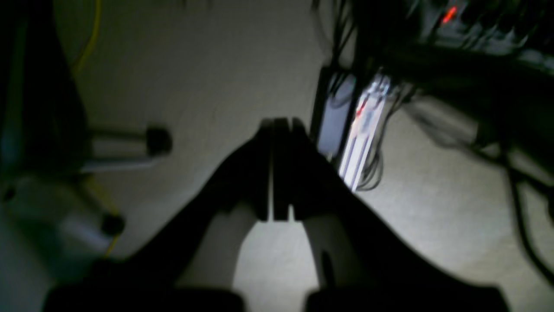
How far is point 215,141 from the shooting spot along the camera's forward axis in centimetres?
61.9

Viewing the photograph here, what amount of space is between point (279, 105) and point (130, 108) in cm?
38.0

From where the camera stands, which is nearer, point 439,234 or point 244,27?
point 244,27

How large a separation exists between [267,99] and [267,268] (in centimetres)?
56.7

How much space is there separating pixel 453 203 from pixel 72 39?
110.4 cm

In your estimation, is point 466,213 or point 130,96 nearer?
point 130,96

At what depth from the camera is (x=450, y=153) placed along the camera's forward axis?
642 mm

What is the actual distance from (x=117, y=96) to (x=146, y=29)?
0.614ft

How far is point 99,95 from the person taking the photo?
58.8cm

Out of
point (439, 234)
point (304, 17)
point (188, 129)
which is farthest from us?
point (439, 234)

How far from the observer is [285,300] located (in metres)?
0.87

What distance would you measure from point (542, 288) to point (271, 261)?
1045 millimetres

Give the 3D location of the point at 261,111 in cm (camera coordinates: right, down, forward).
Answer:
(-4.9, -11.4, 57.4)

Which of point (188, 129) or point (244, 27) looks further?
point (188, 129)

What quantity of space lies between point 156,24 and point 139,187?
459 mm

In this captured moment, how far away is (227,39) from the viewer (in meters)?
0.51

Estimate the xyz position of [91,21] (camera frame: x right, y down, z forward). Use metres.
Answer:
(-0.420, -0.302, 0.512)

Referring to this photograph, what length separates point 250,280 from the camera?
82.3 cm

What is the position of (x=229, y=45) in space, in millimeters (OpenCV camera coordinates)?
(-113, -245, 511)

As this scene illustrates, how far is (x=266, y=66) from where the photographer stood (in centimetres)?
52.6

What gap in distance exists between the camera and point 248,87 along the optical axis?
550mm

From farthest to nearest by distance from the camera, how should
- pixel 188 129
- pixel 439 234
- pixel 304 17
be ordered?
pixel 439 234 → pixel 188 129 → pixel 304 17

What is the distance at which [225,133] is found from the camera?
607 mm
